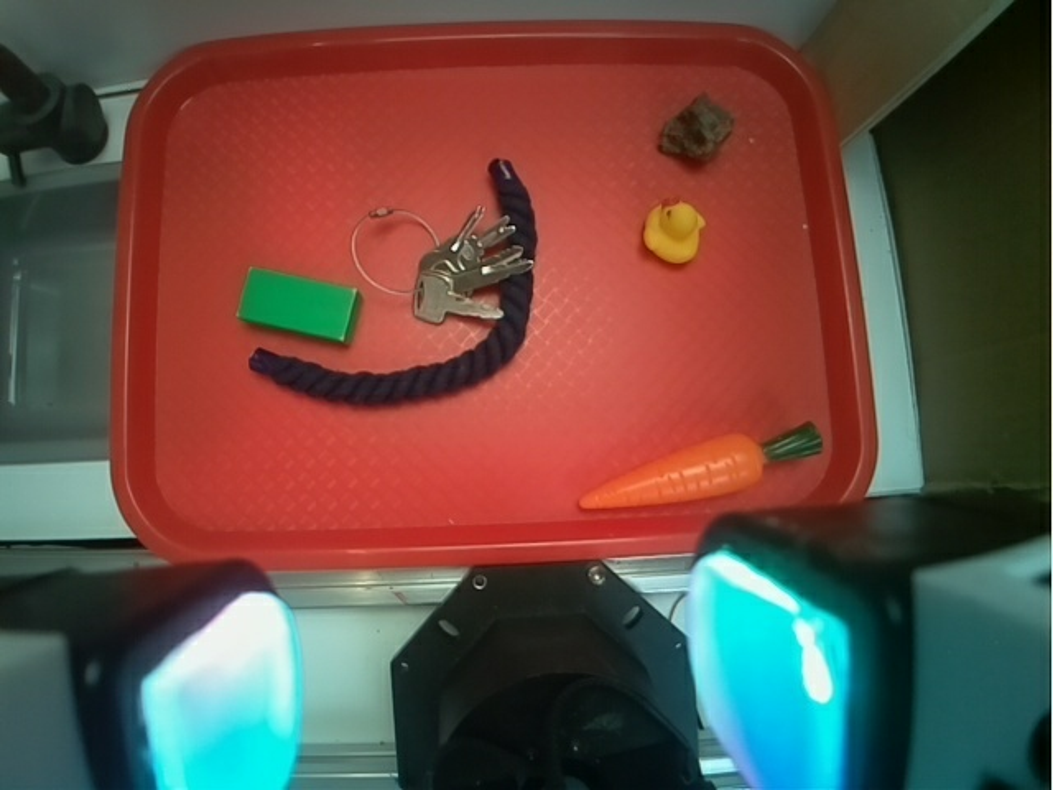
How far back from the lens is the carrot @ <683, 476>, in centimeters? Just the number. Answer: 27.8
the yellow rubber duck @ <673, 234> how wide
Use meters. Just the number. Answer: 0.032
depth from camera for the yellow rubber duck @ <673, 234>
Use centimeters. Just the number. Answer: 29.3
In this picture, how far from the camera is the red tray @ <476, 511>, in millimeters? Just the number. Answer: 293
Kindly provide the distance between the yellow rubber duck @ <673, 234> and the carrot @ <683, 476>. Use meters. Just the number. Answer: 0.130
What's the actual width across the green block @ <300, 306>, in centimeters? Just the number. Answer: 3.0
